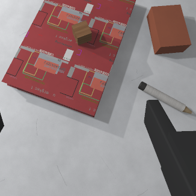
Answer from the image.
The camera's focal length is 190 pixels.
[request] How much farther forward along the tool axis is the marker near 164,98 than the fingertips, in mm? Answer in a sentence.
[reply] Counting only the direction the gripper points, the marker near 164,98 is ahead of the jaw tips by 184 millimetres.
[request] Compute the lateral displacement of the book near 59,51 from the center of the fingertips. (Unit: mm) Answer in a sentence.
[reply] Taken left-right from the claw, the book near 59,51 is located 43 millimetres left.
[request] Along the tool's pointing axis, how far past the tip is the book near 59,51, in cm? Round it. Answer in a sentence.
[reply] Projected onto the approach axis, the distance from the fingertips to the book near 59,51 comes to 23 centimetres.
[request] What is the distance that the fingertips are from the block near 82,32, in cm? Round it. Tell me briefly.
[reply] The block near 82,32 sits 23 centimetres from the gripper's fingertips.
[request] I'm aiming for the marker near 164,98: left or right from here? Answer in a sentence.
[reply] Compared with the jaws, the marker near 164,98 is off to the right.
